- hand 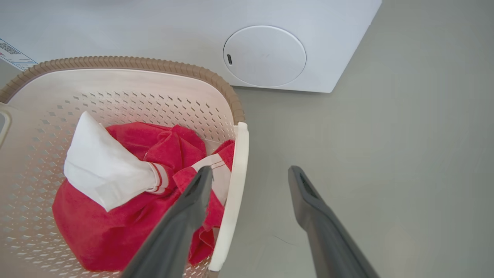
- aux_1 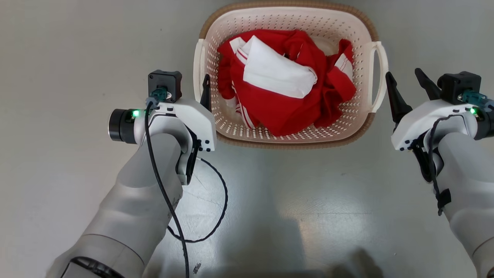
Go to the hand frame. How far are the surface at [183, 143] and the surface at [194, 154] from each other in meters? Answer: 0.020 m
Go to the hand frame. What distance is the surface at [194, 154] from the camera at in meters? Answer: 0.246 m
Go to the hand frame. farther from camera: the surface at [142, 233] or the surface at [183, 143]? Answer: the surface at [183, 143]
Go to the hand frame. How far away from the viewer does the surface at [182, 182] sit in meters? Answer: 0.192 m
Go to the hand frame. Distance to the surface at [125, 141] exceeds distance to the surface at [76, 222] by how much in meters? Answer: 0.057 m
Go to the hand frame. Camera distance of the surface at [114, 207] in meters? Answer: 0.170 m
